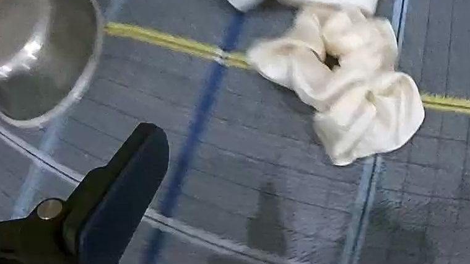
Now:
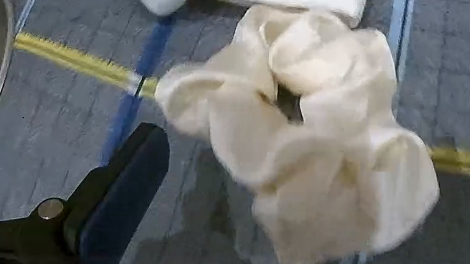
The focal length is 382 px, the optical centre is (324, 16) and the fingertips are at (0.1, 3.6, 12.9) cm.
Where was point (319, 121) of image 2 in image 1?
[354, 68]
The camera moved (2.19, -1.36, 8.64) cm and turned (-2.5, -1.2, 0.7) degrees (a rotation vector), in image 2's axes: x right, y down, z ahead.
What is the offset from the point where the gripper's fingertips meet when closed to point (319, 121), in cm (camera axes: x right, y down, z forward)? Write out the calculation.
Same point in image 1: (354, 68)
Lens distortion: small
With the camera's turn undone = (354, 68) rotated by (2.5, 1.2, -0.7) degrees = (362, 51)
Shift in y = 51 - 121 = -70 px
Pixels from centre = 51 - 16 = 35 px
Depth = (focal length * move down - pixels from centre * move ahead) / shift = (382 * (-1.36) - 35 * 8.64) / (-70) = (-519.52 - 302.4) / (-70) = -821.92 / (-70) = 11.7 cm
Right of the camera = (x - centre x) * depth / focal length = (319 - 324) * 11.7 / 382 = -0.2 cm
Down from the camera = (y - centre y) * depth / focal length = (121 - 16) * 11.7 / 382 = 3.2 cm
Offset = (right, down, depth) - fingertips = (-0.2, 3.2, 11.7) - (0.1, 3.6, 12.9) = (-0.3, -0.4, -1.2) cm
Between the fingers? yes
